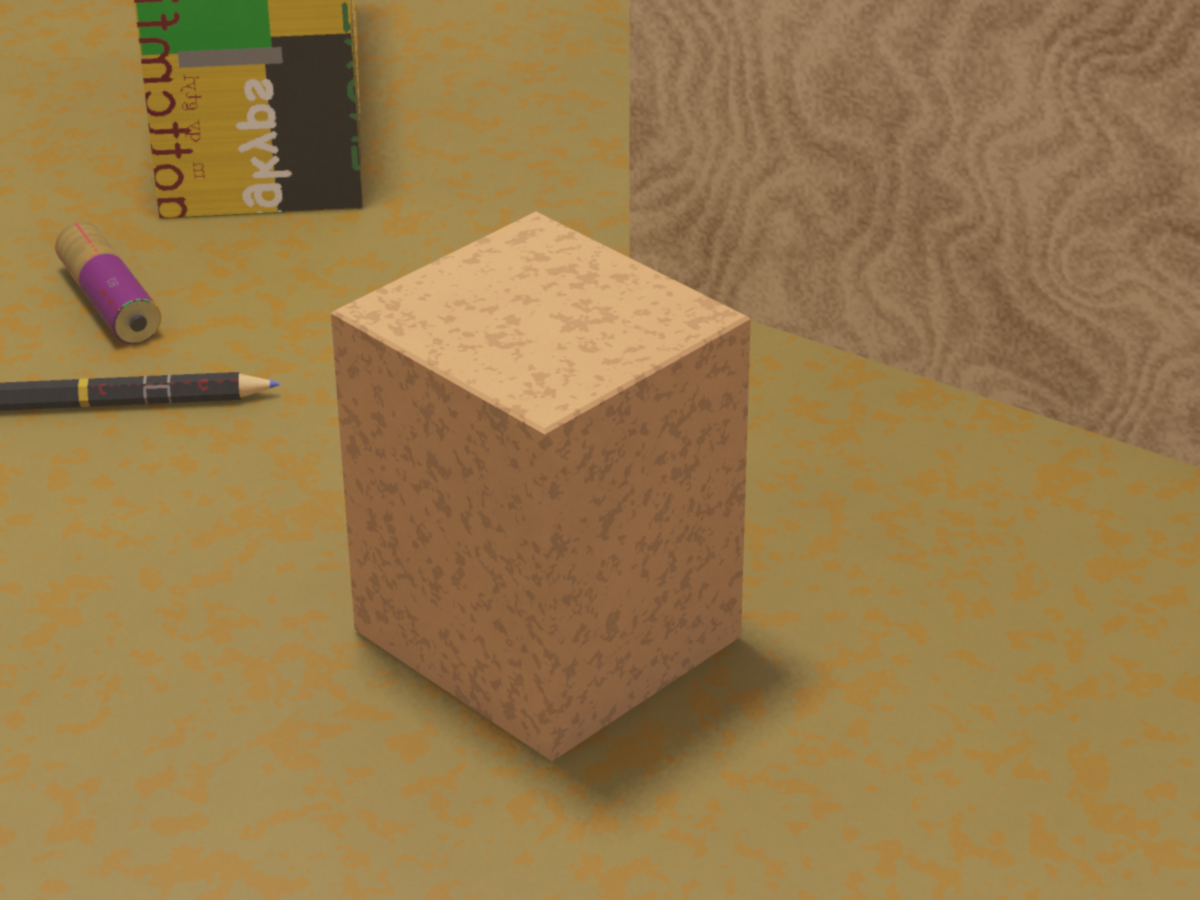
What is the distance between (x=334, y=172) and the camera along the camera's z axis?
79.8 centimetres

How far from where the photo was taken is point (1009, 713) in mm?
611

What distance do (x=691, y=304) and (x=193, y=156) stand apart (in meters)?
0.254

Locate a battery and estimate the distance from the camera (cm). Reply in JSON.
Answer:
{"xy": [108, 283], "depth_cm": 74.5}

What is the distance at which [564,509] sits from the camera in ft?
1.844

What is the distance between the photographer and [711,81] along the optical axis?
719 millimetres

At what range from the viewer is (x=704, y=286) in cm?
75.6

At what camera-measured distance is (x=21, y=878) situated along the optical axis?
568 mm

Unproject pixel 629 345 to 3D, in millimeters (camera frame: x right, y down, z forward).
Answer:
(6, -23, 573)

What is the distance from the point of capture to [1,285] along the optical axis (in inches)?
30.36

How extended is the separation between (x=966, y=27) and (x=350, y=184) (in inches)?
8.53

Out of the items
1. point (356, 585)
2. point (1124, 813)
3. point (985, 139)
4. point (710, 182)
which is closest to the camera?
point (1124, 813)

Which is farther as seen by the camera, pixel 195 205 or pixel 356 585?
pixel 195 205

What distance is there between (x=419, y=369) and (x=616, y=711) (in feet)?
0.315

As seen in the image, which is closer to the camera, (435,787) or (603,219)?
(435,787)

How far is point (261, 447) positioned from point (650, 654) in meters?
0.146

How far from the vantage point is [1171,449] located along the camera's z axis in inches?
27.31

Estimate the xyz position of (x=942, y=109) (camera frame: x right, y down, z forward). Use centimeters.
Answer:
(8.8, -8.7, 68.2)
